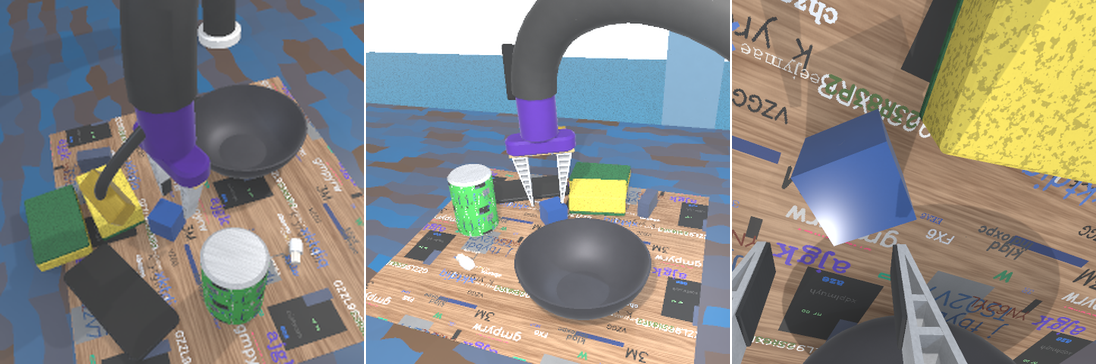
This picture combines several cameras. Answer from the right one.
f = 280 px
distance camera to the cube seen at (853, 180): 10.1 cm
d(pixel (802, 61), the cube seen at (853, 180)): 5.6 cm
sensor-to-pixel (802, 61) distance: 11.0 cm
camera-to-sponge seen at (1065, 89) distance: 9.8 cm
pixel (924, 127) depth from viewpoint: 13.7 cm
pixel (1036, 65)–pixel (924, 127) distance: 5.6 cm
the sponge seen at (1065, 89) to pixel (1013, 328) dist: 21.2 cm
